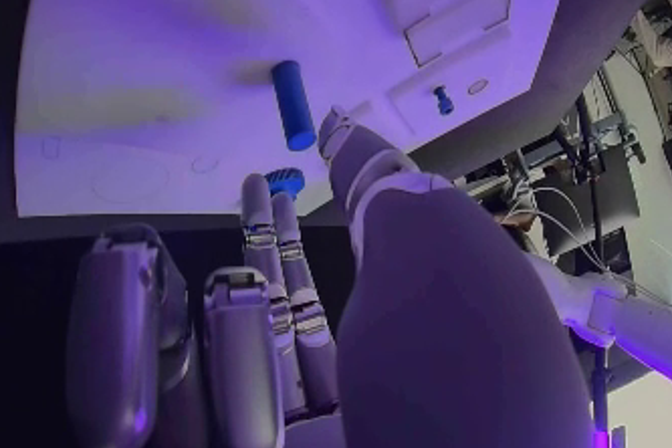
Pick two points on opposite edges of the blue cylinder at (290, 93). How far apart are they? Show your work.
True size ~ 4.5 cm
Edge pixels: (283, 61), (303, 148)
Apparent size = sqrt((303 - 283)**2 + (148 - 61)**2) = 89 px
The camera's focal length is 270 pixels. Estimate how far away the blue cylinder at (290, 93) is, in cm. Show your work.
Distance from the camera = focal length * true size / apparent size = 270 * 4.5 / 89 = 13.7 cm
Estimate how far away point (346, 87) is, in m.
0.189
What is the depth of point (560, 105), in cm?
40.1
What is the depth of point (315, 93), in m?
0.182
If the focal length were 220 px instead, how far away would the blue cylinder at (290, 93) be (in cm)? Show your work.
Distance from the camera = focal length * true size / apparent size = 220 * 4.5 / 89 = 11.1 cm
